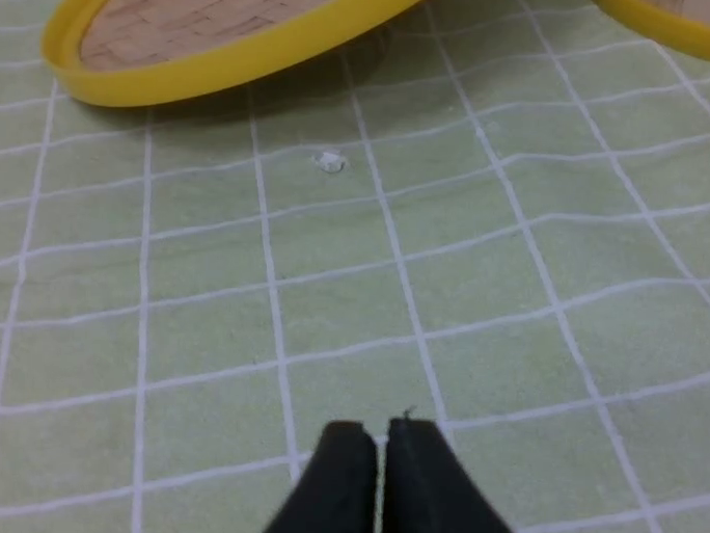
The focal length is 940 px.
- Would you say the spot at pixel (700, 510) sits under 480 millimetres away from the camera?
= Yes.
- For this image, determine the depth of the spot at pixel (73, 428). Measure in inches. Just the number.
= 11.6
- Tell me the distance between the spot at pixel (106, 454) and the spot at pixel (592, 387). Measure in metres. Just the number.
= 0.151
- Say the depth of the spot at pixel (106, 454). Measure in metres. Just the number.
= 0.287
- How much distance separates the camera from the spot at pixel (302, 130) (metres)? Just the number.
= 0.404
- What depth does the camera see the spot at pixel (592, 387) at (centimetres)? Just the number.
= 29.3
